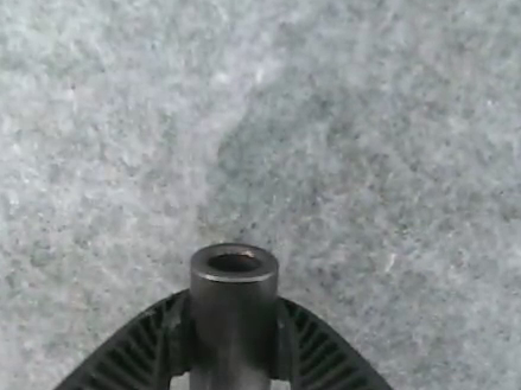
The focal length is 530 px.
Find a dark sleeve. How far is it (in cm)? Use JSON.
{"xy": [230, 344], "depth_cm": 11.2}
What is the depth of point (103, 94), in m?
0.128
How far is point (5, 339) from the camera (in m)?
0.134
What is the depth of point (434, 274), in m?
0.138
